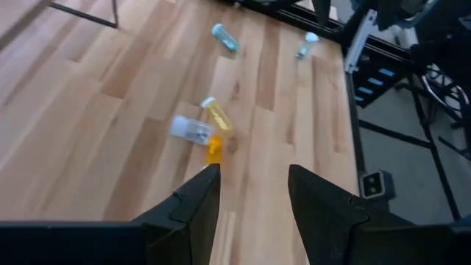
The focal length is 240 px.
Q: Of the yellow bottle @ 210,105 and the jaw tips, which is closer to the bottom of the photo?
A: the jaw tips
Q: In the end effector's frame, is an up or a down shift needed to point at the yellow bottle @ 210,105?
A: down
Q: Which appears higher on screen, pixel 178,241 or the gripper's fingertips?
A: the gripper's fingertips
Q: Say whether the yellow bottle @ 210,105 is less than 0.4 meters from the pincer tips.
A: yes
